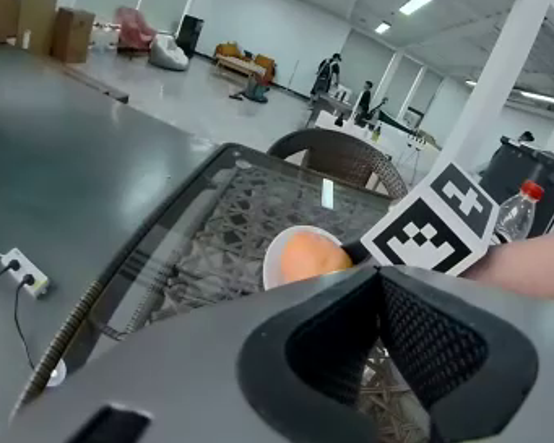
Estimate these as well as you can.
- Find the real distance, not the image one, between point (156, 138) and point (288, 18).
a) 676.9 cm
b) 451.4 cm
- b
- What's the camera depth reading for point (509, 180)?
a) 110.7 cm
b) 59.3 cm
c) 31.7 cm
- a
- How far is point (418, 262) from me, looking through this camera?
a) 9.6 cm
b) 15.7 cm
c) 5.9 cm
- b
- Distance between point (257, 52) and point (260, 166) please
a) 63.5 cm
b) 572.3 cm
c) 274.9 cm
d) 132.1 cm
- b
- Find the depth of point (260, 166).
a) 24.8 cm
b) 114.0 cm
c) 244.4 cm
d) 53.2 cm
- d
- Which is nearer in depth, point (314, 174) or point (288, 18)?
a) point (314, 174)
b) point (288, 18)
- a
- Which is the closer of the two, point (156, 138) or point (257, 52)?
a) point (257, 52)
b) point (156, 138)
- b
